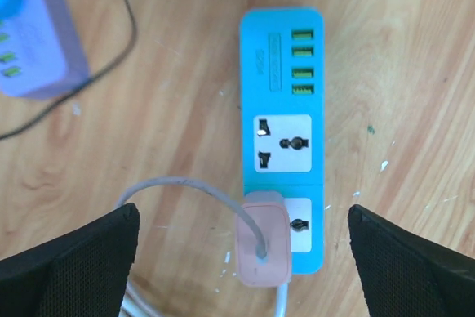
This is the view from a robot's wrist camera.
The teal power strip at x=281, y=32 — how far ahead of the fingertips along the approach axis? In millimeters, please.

The teal power strip at x=281, y=32 is 108 mm ahead.

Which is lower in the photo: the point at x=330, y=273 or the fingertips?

In the photo, the point at x=330, y=273 appears lower than the fingertips.

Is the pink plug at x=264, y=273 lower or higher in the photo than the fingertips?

In the photo, the pink plug at x=264, y=273 appears lower than the fingertips.

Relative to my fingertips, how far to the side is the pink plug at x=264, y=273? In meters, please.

From here, 0.011 m right.

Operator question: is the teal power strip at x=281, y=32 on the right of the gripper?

yes

